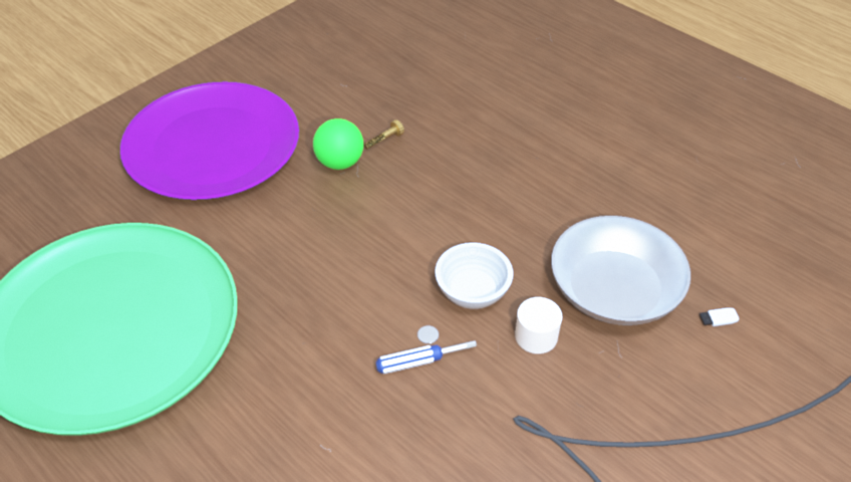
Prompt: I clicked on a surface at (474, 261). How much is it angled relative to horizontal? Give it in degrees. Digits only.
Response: 61

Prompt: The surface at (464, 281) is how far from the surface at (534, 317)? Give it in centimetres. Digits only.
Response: 10

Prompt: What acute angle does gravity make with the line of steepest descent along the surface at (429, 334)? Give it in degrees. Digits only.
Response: 90

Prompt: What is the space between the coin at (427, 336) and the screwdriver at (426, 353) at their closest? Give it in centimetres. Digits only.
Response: 1

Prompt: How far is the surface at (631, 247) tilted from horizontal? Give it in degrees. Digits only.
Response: 42

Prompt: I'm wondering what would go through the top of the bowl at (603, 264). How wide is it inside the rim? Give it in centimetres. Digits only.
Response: 13

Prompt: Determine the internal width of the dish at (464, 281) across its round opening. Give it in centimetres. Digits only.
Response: 7

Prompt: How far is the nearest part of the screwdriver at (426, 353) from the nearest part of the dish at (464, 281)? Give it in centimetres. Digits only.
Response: 3

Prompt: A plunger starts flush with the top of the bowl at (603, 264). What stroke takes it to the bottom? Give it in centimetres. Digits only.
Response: 3

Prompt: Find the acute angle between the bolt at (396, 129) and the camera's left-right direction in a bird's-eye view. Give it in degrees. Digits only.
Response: 42

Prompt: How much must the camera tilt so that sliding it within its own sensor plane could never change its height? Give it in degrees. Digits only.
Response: 42

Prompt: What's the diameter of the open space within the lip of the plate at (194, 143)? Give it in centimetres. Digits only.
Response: 20

